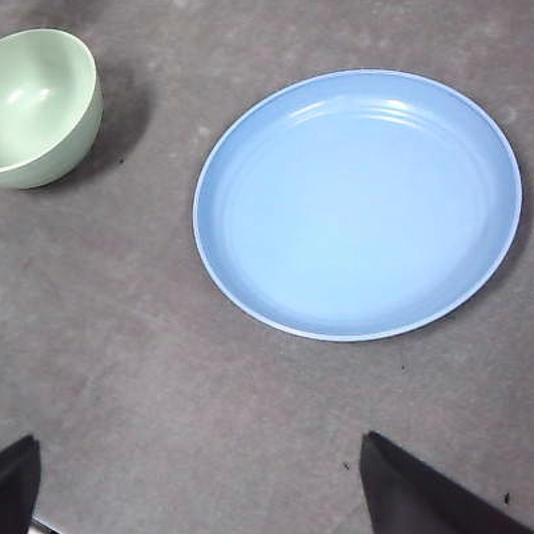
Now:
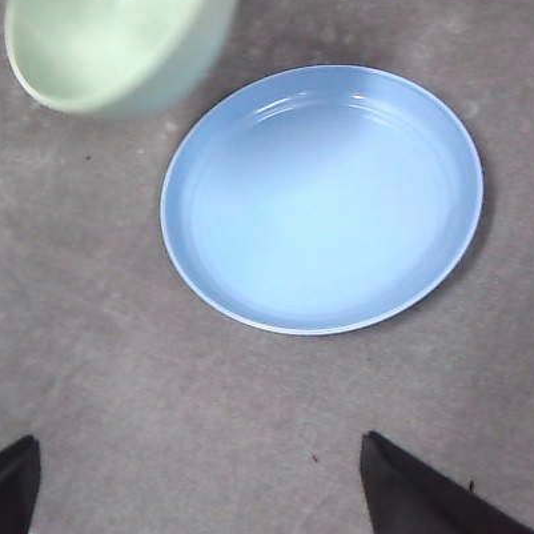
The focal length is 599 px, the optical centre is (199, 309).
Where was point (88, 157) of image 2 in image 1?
[122, 161]
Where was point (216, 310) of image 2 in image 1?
[247, 315]
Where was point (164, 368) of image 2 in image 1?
[195, 371]
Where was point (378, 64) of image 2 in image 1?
[414, 69]
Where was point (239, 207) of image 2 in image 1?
[271, 211]
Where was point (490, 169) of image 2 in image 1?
[529, 176]
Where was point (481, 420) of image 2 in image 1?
[518, 431]
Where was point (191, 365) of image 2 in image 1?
[221, 369]
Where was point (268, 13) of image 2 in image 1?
[303, 18]
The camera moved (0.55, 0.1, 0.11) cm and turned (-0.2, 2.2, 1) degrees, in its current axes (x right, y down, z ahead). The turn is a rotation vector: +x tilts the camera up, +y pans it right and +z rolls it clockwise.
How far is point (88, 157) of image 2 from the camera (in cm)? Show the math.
Match in image 1: (122, 161)
Lens distortion: small
With the camera's turn undone = (122, 161) rotated by (0.2, -2.2, -1) degrees = (96, 159)
Parallax in x = 96 - 88 = 8 px, too small to triangulate
Depth ~ 46.8 cm
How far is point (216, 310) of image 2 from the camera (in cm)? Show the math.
Match in image 1: (247, 315)
Lens distortion: small
With the camera's turn undone = (247, 315) rotated by (0.2, -2.2, -1) degrees = (224, 312)
Parallax in x = 224 - 216 = 8 px, too small to triangulate
Depth ~ 39.2 cm
